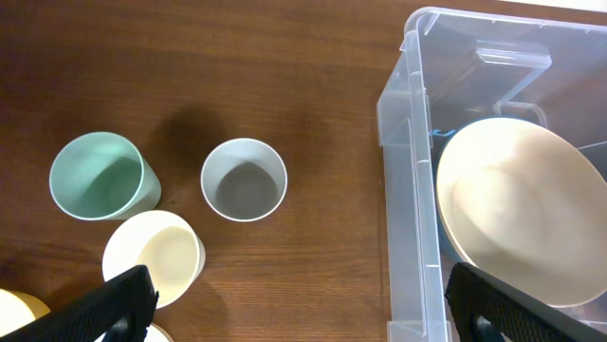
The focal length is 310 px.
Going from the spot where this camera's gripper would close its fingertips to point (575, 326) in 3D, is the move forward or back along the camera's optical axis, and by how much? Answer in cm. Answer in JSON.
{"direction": "back", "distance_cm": 3.7}

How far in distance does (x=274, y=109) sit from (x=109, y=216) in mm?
219

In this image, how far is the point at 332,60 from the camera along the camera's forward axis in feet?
1.381

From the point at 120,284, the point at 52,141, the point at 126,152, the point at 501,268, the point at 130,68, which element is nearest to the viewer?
the point at 120,284

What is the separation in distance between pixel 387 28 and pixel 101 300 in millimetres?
476

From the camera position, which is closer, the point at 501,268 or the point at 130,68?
the point at 501,268

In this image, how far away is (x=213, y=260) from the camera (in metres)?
0.334

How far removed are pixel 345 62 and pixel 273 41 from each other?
0.103 meters

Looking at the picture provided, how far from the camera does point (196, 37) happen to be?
40.8 centimetres

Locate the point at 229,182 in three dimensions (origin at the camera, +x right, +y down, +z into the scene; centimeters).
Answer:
(-8.6, 1.2, 35.2)

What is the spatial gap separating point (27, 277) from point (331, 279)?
313 millimetres

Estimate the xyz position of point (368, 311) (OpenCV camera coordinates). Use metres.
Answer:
(0.071, 0.153, 0.337)

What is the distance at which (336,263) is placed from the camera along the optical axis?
0.347m

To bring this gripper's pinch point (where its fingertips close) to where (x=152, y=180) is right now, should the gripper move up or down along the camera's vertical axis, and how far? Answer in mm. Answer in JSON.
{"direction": "up", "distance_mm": 26}

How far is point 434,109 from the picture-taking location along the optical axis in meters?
0.416

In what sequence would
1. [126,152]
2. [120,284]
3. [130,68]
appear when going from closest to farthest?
[120,284], [126,152], [130,68]

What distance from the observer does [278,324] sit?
0.323 metres

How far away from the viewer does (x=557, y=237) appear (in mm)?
328

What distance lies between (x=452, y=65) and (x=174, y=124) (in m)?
0.333

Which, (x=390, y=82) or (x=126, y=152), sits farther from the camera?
(x=390, y=82)

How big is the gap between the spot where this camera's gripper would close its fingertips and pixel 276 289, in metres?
0.257

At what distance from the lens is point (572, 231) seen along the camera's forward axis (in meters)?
0.324

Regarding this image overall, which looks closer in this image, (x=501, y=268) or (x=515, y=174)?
(x=501, y=268)

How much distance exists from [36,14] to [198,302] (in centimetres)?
41.8

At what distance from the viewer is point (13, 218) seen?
324 mm

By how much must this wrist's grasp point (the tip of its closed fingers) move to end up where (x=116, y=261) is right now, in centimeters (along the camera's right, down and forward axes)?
(-15.9, 4.3, 16.5)

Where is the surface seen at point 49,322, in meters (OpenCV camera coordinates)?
(-0.051, 0.030, 0.061)
